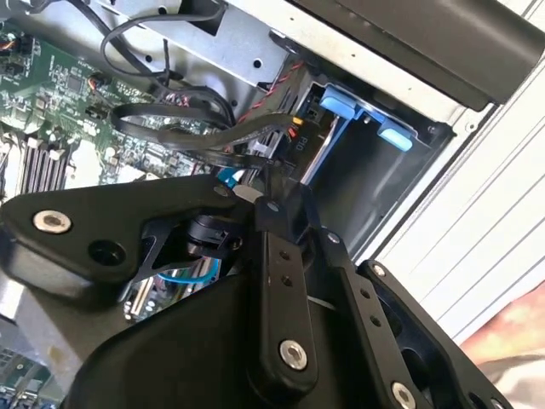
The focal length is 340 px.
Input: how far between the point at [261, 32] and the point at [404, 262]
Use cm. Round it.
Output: Best guess: 30 cm.
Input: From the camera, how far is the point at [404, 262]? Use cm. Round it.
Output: About 38 cm from the camera.
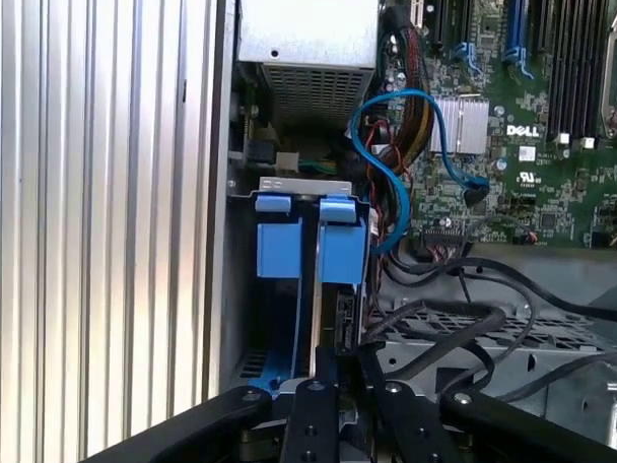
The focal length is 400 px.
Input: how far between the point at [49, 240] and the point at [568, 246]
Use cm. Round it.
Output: Best guess: 44 cm.
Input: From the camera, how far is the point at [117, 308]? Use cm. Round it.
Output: About 35 cm from the camera.
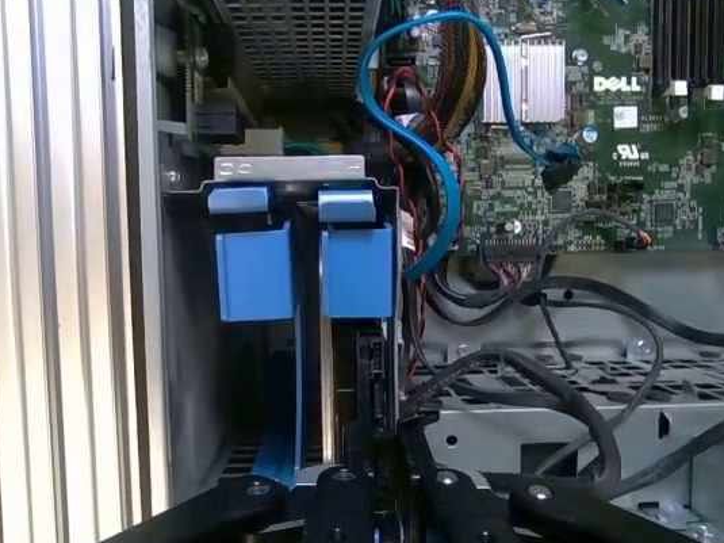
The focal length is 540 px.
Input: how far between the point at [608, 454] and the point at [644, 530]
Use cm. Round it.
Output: Best guess: 14 cm.
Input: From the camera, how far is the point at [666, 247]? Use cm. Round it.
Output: About 31 cm from the camera.
